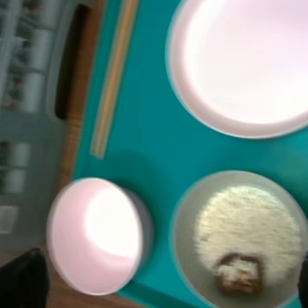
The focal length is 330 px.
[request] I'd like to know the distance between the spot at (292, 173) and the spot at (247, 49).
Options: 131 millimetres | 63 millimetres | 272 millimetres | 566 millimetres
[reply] 131 millimetres
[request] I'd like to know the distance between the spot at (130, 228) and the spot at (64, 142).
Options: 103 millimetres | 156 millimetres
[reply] 156 millimetres
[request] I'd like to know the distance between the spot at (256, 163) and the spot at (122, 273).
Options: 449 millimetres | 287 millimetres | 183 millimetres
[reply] 183 millimetres
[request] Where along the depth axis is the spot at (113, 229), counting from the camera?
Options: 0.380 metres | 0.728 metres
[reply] 0.380 metres
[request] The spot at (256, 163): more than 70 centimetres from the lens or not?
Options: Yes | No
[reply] No
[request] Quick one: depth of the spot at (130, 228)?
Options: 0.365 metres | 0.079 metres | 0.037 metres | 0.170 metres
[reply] 0.365 metres
